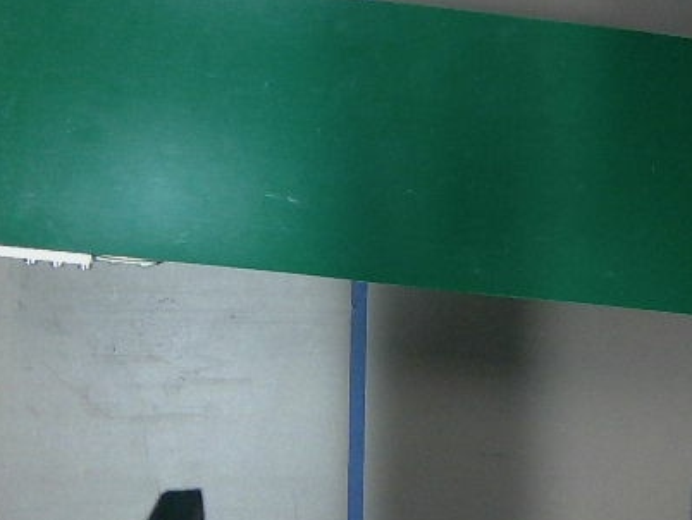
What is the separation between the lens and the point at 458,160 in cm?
42.4

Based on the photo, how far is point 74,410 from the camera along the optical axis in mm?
514

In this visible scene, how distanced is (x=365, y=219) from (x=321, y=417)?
0.153 metres

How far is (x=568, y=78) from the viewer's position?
420 mm

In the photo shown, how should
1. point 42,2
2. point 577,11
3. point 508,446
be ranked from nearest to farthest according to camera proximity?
point 42,2 → point 577,11 → point 508,446

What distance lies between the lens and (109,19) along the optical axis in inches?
16.28

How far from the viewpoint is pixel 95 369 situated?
20.11 inches

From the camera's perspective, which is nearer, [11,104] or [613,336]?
[11,104]

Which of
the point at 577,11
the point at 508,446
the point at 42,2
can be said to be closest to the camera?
the point at 42,2

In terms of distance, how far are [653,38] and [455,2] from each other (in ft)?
0.406

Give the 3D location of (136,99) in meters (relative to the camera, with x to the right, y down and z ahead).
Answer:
(-0.109, -0.084, 0.418)

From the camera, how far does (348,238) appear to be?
0.427 meters

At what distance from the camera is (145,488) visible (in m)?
0.521

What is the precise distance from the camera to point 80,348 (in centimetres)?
50.9

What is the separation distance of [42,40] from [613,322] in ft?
1.230

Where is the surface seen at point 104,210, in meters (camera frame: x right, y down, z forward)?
(-0.127, -0.026, 0.425)

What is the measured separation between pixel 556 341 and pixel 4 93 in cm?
35.3

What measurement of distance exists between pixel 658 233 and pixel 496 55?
13.2cm

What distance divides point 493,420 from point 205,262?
0.709 feet

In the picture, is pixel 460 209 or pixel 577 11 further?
pixel 577 11

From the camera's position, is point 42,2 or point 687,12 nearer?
point 42,2

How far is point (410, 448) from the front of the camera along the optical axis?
51.7 centimetres

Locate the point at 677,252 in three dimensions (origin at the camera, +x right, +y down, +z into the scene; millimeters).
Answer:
(182, -4, 431)
